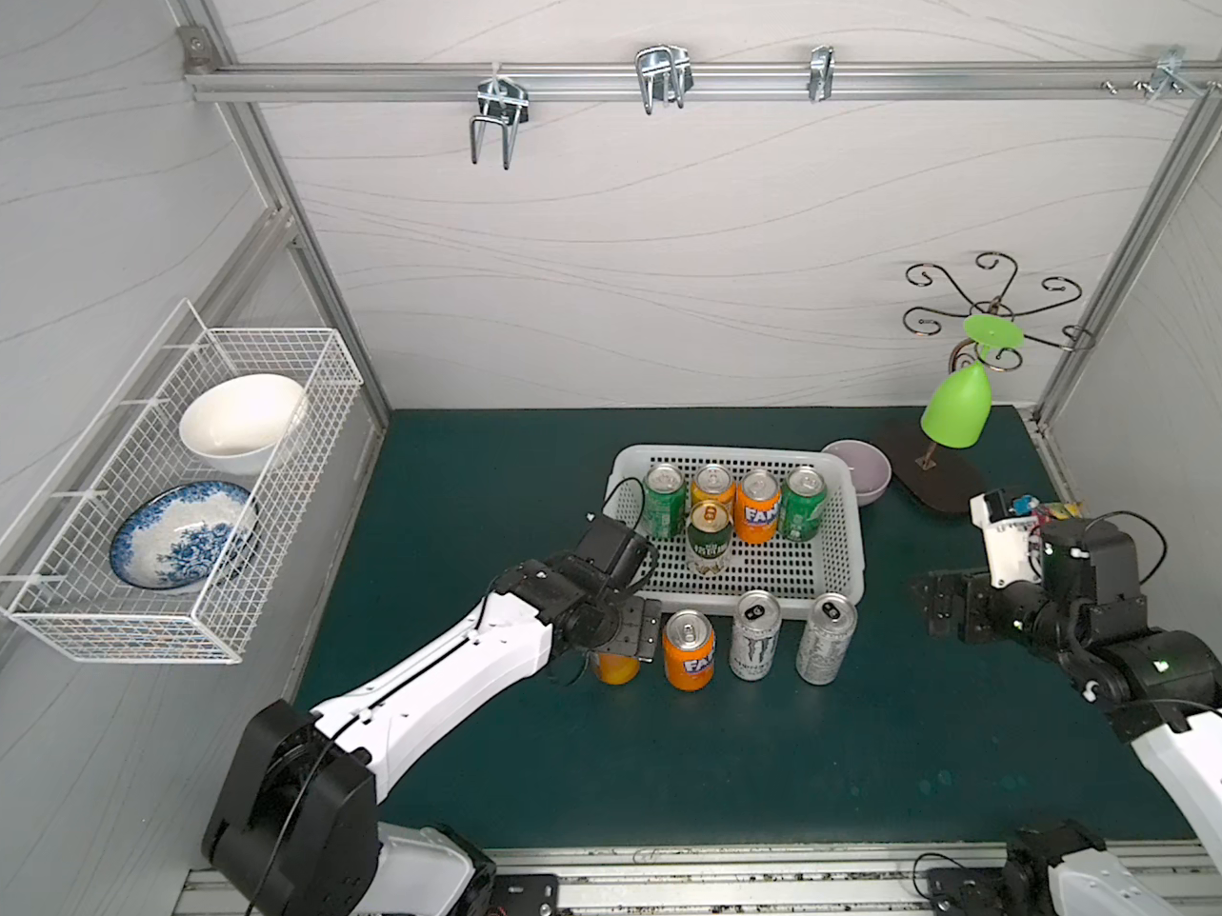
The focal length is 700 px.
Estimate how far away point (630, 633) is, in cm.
76.7
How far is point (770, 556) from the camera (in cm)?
105.5
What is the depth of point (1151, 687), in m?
0.488
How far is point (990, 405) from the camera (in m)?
0.958
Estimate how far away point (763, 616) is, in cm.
83.1
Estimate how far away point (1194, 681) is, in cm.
49.3
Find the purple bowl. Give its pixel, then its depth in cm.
(871, 467), 112.1 cm
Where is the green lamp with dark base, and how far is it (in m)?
(936, 467), 1.154 m
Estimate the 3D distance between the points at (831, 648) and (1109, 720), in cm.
34.7
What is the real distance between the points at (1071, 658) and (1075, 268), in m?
0.764
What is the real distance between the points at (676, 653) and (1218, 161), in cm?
94.6
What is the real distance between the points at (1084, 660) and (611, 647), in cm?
44.8
